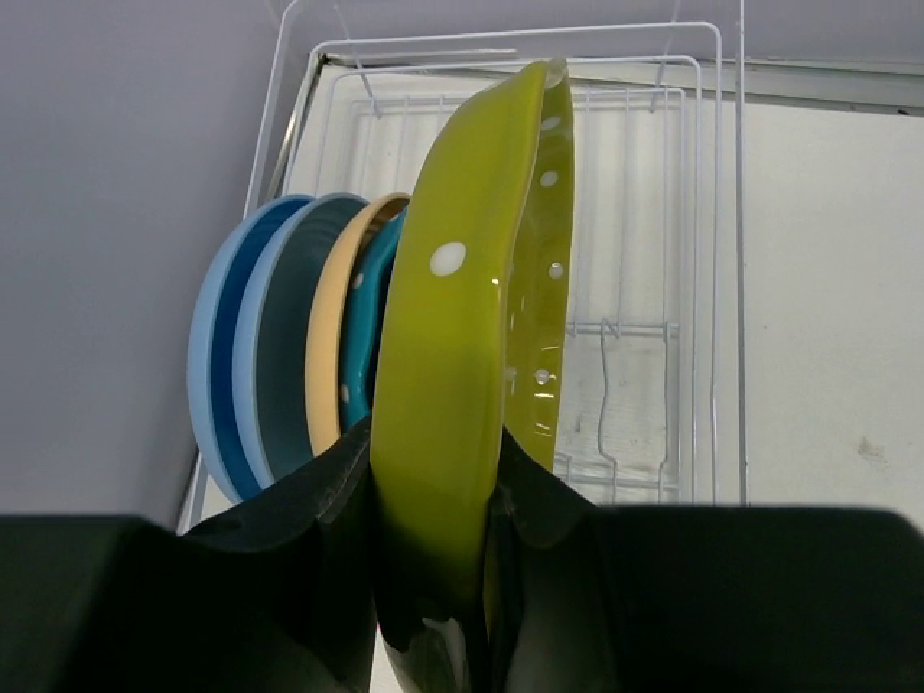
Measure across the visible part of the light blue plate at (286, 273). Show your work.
Real size ≈ 14.0 cm
Opposite edges: (256, 478), (314, 201)
Apparent size = √((314 - 256)² + (478 - 201)²) = 283 px
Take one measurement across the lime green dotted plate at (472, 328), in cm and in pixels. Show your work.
Real size ≈ 10.5 cm
Opposite edges: (446, 599), (498, 84)
Apparent size = √((498 - 446)² + (599 - 84)²) = 518 px
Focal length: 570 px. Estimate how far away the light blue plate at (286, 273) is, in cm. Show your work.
Distance = focal length · real size / apparent size = 570 · 14.0 / 283 = 28.2 cm
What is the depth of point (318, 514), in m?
0.079
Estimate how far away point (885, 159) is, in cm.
41.3
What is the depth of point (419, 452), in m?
0.097
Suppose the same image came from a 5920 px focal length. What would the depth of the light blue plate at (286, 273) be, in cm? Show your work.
Distance = focal length · real size / apparent size = 5920 · 14.0 / 283 = 292.9 cm
